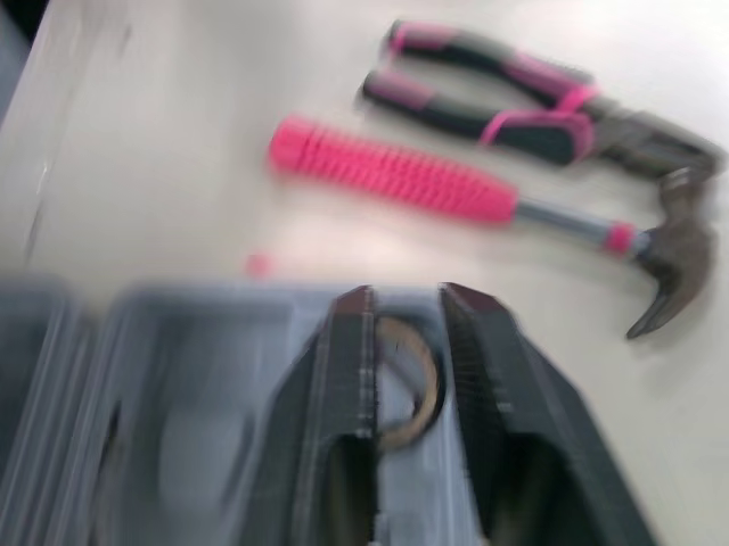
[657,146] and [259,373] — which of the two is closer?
[259,373]

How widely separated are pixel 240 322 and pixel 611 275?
0.470ft

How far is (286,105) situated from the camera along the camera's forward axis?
203 millimetres

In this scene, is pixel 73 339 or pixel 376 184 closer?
pixel 73 339

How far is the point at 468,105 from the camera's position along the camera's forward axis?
0.204 m

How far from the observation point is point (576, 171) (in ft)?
0.621

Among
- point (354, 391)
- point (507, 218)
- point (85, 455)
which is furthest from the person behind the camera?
point (507, 218)

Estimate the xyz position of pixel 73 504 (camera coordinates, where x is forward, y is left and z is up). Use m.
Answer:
(0.126, 0.083, -0.065)

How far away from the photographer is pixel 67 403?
135 mm

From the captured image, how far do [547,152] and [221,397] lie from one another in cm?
15.5

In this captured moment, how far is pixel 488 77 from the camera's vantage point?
204 millimetres

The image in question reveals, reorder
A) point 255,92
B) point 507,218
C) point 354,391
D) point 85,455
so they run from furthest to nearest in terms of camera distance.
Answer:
point 255,92, point 507,218, point 85,455, point 354,391

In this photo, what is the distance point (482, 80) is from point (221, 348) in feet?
0.538

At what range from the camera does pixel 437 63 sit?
0.206m

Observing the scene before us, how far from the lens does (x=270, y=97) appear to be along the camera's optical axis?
8.05 inches

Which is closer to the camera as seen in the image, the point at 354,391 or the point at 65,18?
the point at 354,391

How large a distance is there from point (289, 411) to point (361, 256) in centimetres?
11.6

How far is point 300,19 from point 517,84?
112mm

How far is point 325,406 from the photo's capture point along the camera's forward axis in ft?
0.204

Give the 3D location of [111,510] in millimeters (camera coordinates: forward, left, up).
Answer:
(129, 74, -69)

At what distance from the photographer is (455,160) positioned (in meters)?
0.192

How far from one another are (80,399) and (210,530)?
56 millimetres

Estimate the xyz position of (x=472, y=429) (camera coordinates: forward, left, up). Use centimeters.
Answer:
(7.2, -1.7, -2.5)
